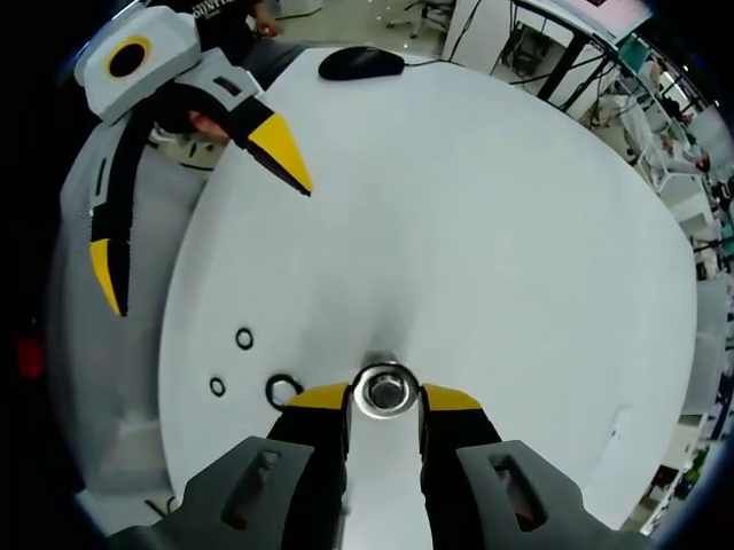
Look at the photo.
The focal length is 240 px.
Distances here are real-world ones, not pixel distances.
Prompt: how far is it the spot at (579,284) to the spot at (287,347)
Response: 12 inches

Prompt: How far apart, point to point, are the spot at (294,266) and the spot at (312,448)?
Response: 6 inches

Prompt: How far from the camera would you say the spot at (256,183) is?
Response: 8 inches

Prompt: Please compare the spot at (287,347) and the spot at (312,448) and say which is nearer to the camera.
Response: The spot at (312,448)

